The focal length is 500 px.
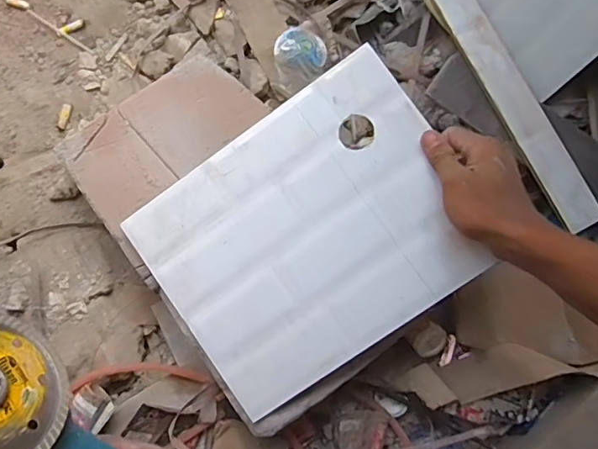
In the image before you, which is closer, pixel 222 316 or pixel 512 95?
pixel 222 316

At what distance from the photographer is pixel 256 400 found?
1.704ft

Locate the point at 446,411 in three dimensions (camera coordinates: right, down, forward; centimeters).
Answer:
(17.7, 22.8, 64.2)

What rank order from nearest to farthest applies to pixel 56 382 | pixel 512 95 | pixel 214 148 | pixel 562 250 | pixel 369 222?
pixel 56 382 < pixel 562 250 < pixel 369 222 < pixel 214 148 < pixel 512 95

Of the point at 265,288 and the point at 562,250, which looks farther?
the point at 265,288

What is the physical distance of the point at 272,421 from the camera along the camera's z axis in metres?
0.535

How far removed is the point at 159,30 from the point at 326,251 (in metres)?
0.397

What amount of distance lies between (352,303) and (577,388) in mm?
319

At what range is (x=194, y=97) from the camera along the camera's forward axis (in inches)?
22.11

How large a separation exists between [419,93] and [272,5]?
233 millimetres

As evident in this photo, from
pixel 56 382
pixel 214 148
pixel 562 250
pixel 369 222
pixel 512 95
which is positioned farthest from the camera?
pixel 512 95

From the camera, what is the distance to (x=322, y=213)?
51.4 centimetres

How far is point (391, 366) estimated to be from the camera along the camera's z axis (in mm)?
637

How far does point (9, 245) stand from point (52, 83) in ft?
0.721

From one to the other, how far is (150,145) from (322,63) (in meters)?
0.265

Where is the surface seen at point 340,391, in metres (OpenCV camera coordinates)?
(0.049, 0.207, 0.638)

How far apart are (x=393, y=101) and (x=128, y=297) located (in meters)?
0.387

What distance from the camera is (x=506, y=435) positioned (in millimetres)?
646

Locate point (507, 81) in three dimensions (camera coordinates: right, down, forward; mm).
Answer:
(257, -179, 645)

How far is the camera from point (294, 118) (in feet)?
1.667

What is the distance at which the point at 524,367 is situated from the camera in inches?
24.26

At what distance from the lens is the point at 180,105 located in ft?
1.832

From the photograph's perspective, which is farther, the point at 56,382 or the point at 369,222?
the point at 369,222
